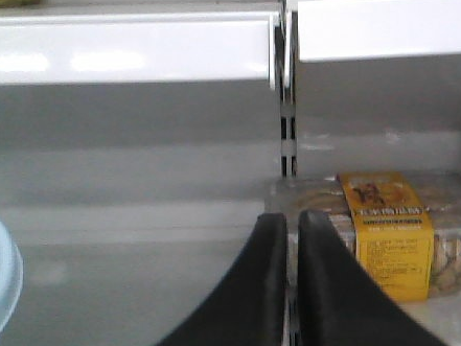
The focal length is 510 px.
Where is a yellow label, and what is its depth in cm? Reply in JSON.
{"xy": [392, 222], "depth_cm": 50.1}
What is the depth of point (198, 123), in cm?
63.2
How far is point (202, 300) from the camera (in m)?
0.55
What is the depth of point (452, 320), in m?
0.50
